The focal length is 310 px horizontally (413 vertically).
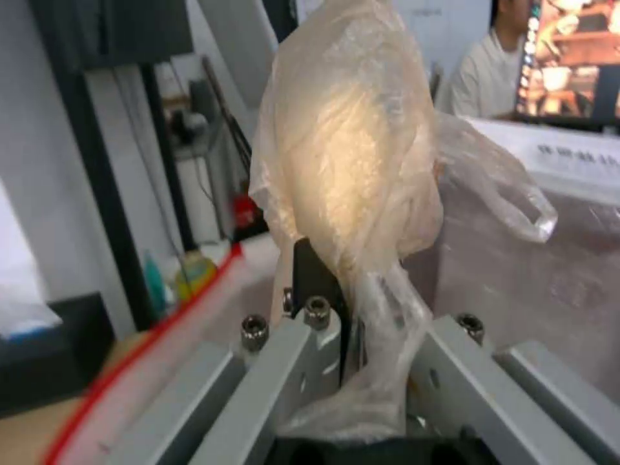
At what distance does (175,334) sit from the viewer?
0.655 ft

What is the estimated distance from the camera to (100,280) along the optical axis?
30.49 inches

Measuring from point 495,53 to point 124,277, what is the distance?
6.367ft

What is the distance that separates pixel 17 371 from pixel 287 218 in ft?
2.209

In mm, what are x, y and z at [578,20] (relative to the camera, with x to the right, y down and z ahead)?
(842, -498, 982)

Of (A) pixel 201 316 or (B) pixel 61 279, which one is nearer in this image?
(A) pixel 201 316

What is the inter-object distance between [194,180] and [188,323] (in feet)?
5.362

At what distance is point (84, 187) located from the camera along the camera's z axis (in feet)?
2.504

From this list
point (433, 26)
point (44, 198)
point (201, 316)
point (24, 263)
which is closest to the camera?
point (201, 316)

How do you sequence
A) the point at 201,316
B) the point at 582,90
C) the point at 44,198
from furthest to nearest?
the point at 582,90, the point at 44,198, the point at 201,316

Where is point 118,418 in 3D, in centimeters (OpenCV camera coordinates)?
(-10.7, 7.8, 17.3)

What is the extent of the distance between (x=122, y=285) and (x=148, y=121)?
0.487 meters

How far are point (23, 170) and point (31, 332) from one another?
0.235 meters

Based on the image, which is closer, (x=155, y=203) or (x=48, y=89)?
(x=48, y=89)

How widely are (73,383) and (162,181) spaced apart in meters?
0.672

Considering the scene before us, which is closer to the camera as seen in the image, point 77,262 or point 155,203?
point 77,262

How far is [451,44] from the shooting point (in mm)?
2708

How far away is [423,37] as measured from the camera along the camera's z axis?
259.6 cm

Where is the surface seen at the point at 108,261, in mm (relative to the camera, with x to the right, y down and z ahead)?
(-527, 58, 813)

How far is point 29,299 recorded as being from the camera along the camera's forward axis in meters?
0.554

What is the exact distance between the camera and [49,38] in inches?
23.10

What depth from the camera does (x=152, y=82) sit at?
1.056m

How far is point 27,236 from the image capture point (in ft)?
1.970
